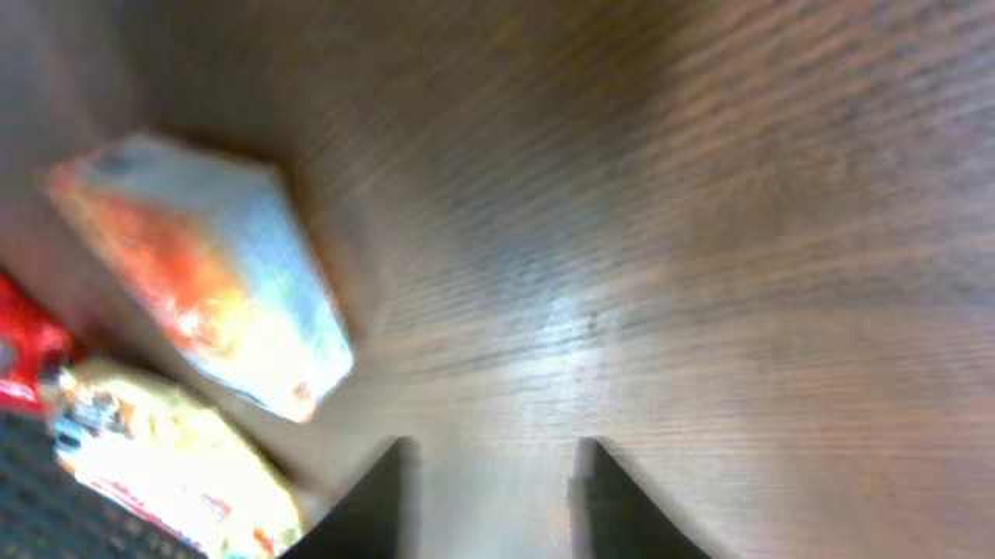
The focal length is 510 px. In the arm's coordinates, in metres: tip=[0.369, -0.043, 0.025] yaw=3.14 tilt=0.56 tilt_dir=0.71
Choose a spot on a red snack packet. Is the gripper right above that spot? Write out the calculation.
Red snack packet: pixel (36, 340)
Where the gripper would land: (552, 340)
Gap right in the image ≈ -0.371 m
Gap up in the image ≈ -0.191 m
Image right, in the arm's axes = (cos(yaw), sin(yaw)) = (cos(3.14), sin(3.14)) = (-1.000, 0.002)
Image up, in the arm's axes = (-sin(yaw), cos(yaw)) = (-0.002, -1.000)
Move = gap right * image right + gap up * image up = -0.371 * (-1.000, 0.002) + (-0.191) * (-0.002, -1.000) = (0.371, 0.190) m
Target = tip + move = (0.369, -0.043) + (0.371, 0.190) = (0.740, 0.147) m
Distance to move = sqrt(0.371^2 + 0.190^2) = 0.417 m
Lined up (within 0.02 m)? 0.417 >= 0.02, so no
